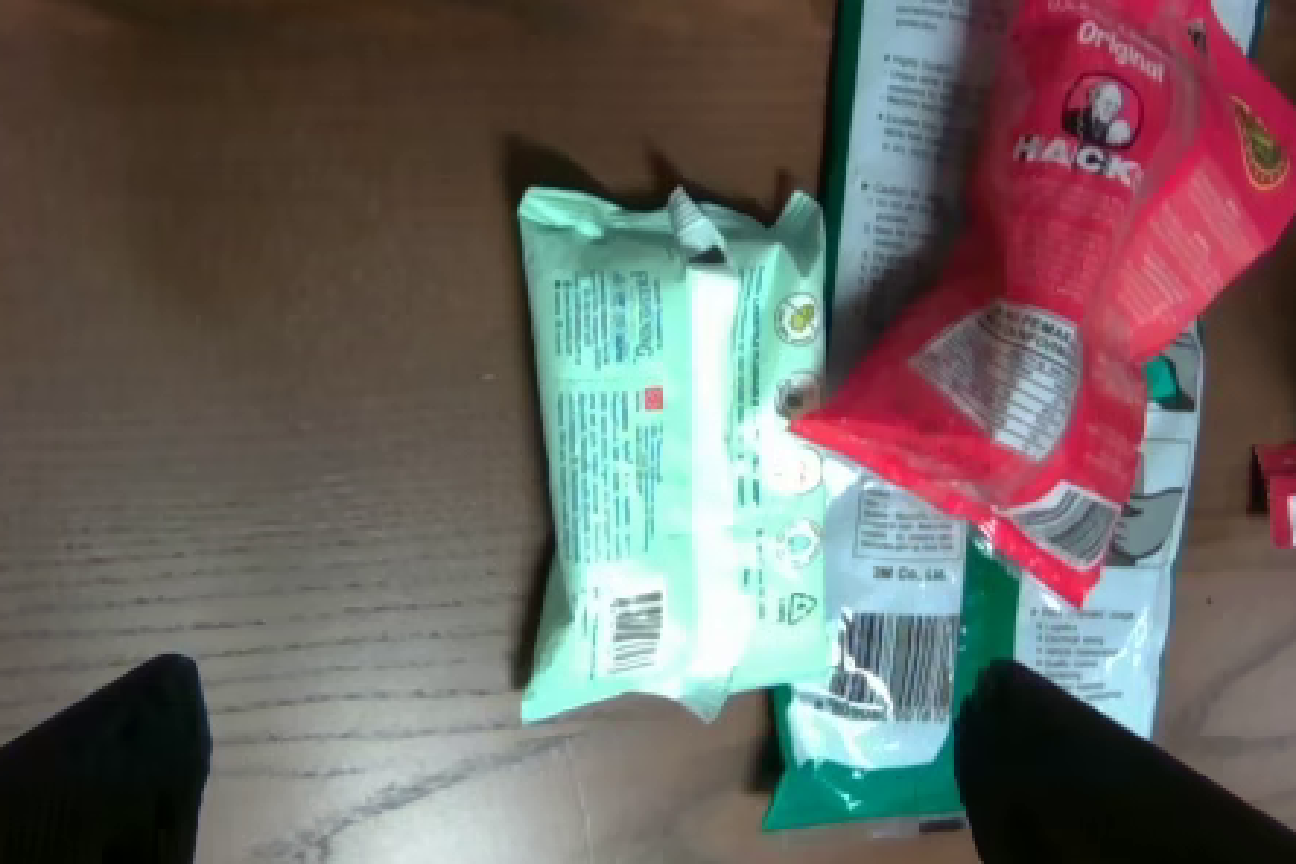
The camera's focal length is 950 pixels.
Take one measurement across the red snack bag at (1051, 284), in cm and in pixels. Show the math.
True size ≈ 14.6 cm
Edges: (932, 500), (1209, 0)
Size in pixels = sqrt((1209 - 932)^2 + (500 - 0)^2) = 572 px
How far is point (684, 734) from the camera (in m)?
0.265
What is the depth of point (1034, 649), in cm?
27.5
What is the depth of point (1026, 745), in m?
0.082
